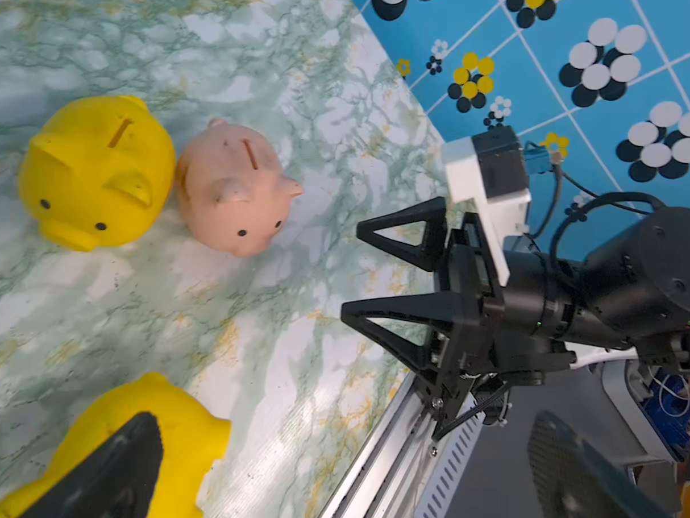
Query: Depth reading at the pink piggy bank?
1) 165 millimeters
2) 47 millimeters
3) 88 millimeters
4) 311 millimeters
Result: 4)
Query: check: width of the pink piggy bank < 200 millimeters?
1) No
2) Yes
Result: 2)
